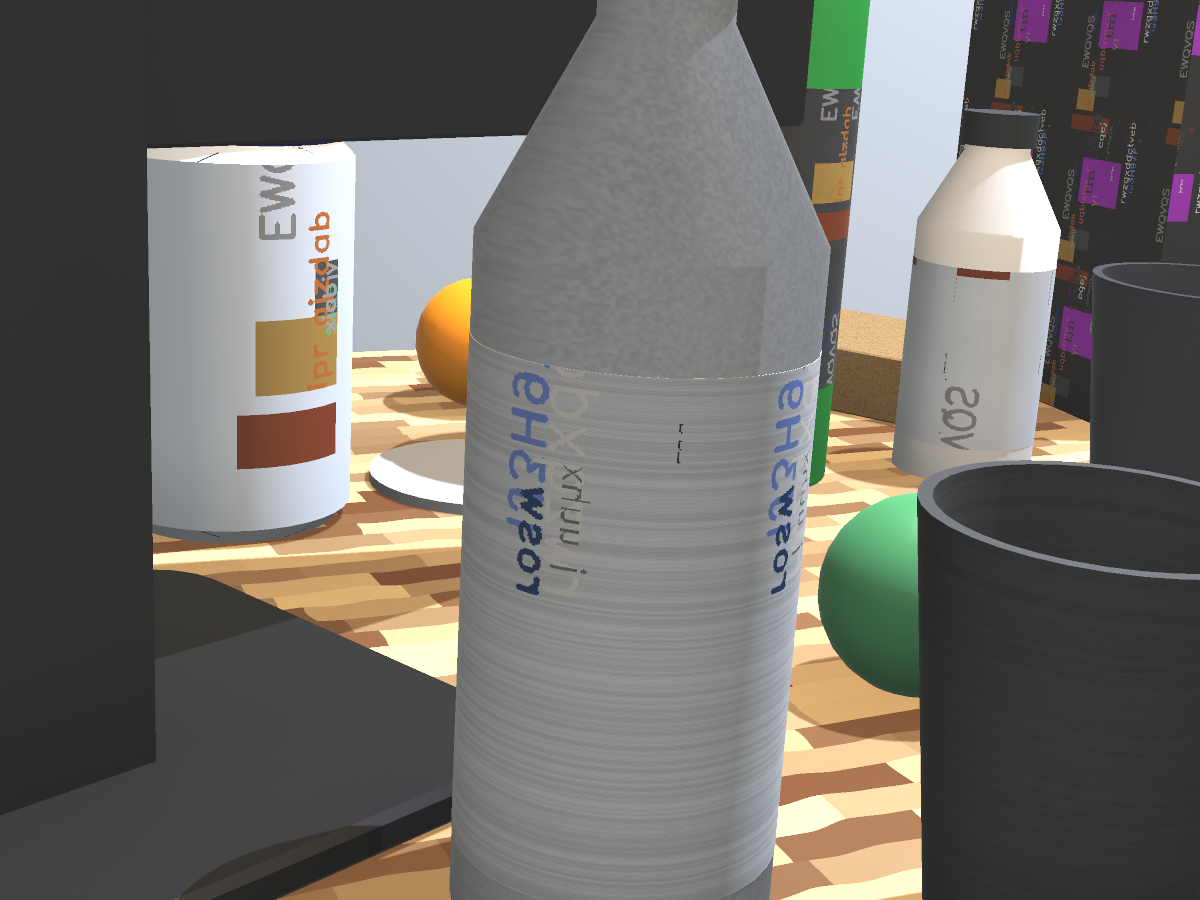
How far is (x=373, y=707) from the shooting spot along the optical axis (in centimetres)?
41.6

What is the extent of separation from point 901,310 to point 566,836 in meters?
3.22

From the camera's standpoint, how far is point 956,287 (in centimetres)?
66.0

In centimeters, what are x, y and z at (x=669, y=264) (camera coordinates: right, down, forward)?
(1.2, -3.2, 28.7)

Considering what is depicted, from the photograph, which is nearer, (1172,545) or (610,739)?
(610,739)

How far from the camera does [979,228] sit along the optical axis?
0.65 meters

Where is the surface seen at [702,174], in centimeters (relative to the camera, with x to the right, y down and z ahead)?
(1.8, -4.8, 29.2)

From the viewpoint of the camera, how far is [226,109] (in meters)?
0.39

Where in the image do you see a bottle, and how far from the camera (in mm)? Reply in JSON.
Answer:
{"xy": [978, 304], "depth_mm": 658}

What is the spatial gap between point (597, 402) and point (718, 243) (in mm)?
35

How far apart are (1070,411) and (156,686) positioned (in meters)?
0.52

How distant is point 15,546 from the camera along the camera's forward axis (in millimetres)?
342

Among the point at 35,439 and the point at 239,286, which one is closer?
the point at 35,439

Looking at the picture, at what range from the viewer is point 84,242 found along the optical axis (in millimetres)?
338

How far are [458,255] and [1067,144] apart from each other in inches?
115.89

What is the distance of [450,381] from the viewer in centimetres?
73.3

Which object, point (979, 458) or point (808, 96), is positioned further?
point (979, 458)

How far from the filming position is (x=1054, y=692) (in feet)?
0.98
